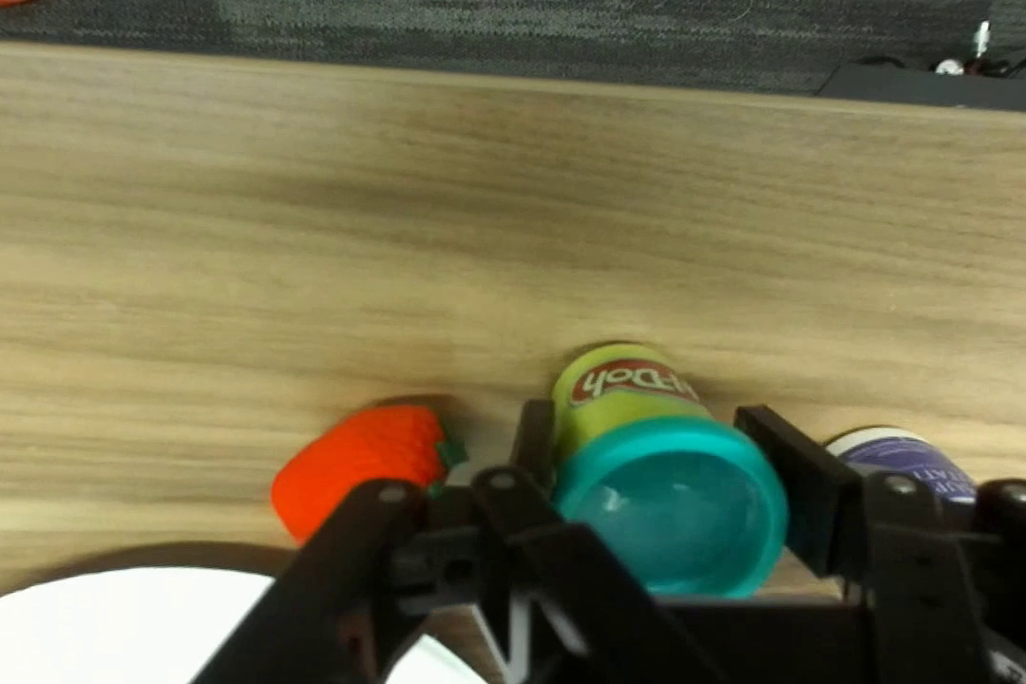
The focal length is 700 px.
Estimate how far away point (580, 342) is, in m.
0.188
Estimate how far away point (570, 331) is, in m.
0.187
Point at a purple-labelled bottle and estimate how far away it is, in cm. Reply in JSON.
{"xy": [874, 449], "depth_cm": 19.6}
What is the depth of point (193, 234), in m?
0.168
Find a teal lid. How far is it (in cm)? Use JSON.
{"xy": [672, 485], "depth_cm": 15.4}
